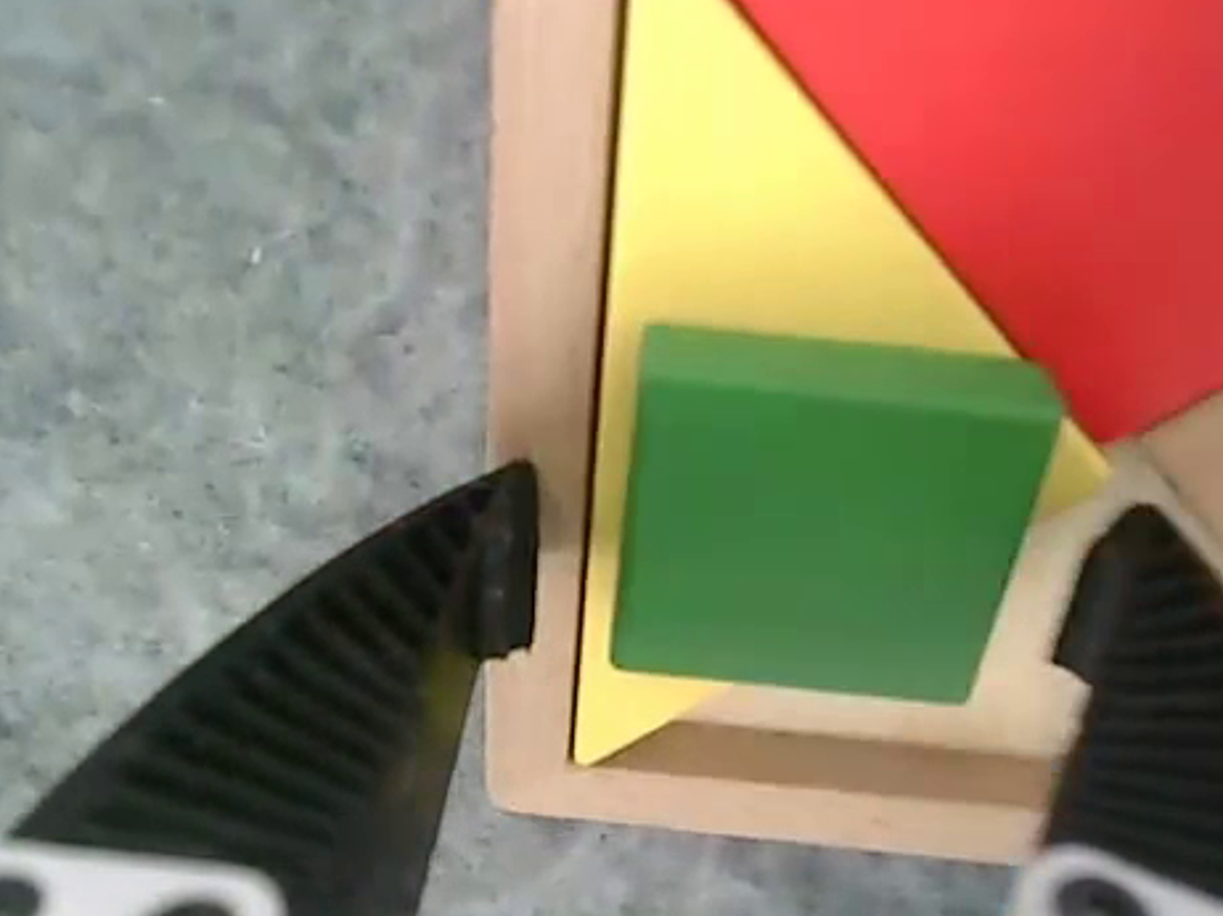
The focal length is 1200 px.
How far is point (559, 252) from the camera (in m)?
0.113
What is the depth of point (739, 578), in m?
0.118
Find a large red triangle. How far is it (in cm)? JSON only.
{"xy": [1142, 99], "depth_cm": 9.9}
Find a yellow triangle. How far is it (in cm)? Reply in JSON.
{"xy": [753, 223], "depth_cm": 10.8}
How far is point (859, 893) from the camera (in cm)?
16.6
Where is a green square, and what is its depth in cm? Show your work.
Pixel: (829, 496)
Edge pixels: (629, 495), (1019, 534)
Size in the image = √((1019 - 629)² + (534 - 495)²) = 392 px
True size ≈ 3.6 cm
Distance from the camera = focal length · true size / size in the image = 1200 · 3.6 / 392 = 11.0 cm
